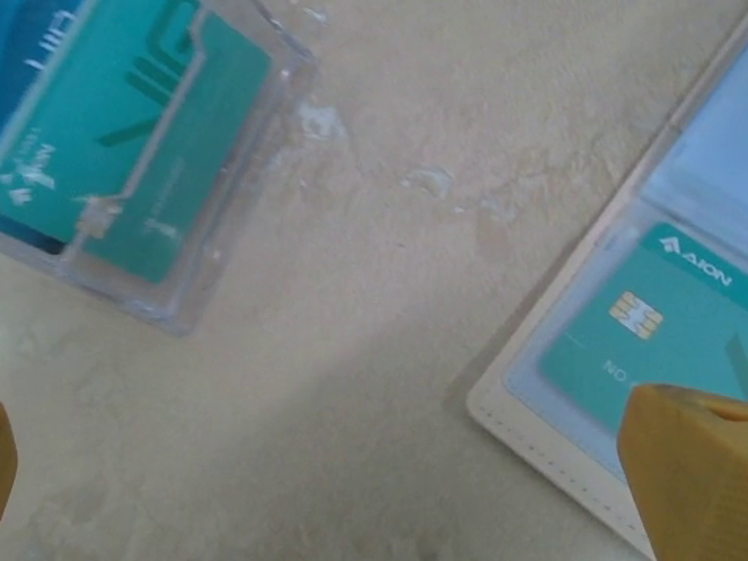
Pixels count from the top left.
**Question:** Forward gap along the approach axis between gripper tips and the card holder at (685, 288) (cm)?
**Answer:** 6.3 cm

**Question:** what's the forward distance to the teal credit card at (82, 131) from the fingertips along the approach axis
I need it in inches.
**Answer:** 3.9 in

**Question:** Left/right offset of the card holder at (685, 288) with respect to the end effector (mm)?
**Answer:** Right 98 mm

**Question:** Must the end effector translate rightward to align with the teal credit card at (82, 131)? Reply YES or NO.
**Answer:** NO

